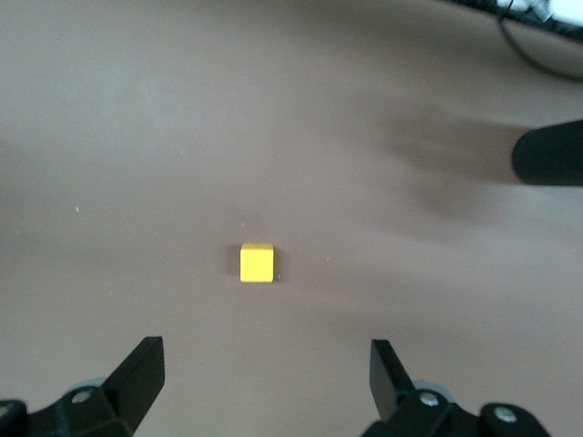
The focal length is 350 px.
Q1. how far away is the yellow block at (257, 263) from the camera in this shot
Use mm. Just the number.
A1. 544

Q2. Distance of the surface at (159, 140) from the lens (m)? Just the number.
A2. 0.553

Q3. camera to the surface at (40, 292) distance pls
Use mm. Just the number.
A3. 575

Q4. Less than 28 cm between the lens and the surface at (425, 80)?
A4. Nope.

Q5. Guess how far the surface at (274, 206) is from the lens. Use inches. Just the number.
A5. 22.6

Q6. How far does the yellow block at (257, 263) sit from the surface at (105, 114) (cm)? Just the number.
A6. 33.2

